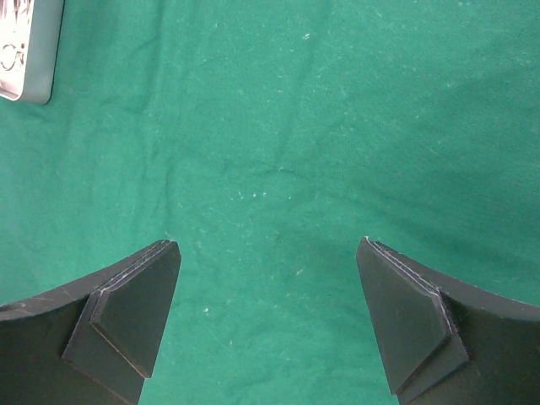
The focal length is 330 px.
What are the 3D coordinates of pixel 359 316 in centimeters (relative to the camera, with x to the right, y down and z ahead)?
(6.9, 8.7, 25.0)

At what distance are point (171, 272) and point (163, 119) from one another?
0.195 meters

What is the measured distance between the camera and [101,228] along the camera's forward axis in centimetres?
33.7

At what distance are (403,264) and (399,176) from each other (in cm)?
13.7

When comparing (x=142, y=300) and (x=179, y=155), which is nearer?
(x=142, y=300)

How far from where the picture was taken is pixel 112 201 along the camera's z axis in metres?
0.328

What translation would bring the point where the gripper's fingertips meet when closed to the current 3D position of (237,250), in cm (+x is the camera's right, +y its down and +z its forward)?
(-2.3, 2.3, 13.3)

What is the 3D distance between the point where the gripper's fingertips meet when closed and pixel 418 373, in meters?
0.079

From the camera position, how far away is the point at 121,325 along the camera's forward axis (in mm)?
92

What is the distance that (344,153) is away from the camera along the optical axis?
9.54 inches

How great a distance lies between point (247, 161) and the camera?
0.889 ft

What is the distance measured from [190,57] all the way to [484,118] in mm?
226

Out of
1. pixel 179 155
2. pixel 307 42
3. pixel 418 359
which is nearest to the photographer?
pixel 418 359

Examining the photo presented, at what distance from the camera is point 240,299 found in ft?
0.939

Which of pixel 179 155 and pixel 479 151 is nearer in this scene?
pixel 479 151

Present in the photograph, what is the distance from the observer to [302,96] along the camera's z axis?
9.82 inches

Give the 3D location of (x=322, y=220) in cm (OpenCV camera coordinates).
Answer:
(4.1, 1.5, 25.3)

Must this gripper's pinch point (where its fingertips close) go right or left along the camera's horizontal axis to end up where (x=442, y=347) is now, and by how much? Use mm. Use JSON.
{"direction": "right", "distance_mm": 44}

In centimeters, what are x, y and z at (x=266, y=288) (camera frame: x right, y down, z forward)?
(-0.2, 7.2, 27.6)

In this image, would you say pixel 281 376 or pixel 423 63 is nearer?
pixel 423 63

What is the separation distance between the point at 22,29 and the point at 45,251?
0.787ft

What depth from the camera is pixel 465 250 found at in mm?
220

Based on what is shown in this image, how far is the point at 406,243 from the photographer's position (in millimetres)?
233

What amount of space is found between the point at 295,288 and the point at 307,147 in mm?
113

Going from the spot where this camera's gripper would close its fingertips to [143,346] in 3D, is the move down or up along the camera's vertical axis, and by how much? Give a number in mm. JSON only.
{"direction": "down", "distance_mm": 29}

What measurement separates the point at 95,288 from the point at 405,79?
0.220 m

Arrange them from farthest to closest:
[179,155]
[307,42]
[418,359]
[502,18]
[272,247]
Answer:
1. [179,155]
2. [272,247]
3. [307,42]
4. [502,18]
5. [418,359]
